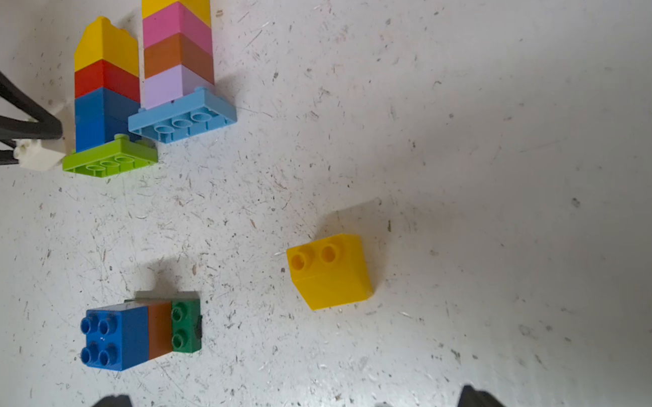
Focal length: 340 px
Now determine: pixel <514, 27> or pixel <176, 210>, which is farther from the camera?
The farther one is pixel <176, 210>.
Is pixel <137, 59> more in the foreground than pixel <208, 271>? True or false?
false
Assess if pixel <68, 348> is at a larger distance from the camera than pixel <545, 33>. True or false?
true
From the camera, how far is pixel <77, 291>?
Roughly 26.1 cm from the viewpoint.
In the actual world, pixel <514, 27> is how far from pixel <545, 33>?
It's about 1.3 cm.
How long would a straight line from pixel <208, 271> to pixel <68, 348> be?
Somewhere around 16.2 cm.
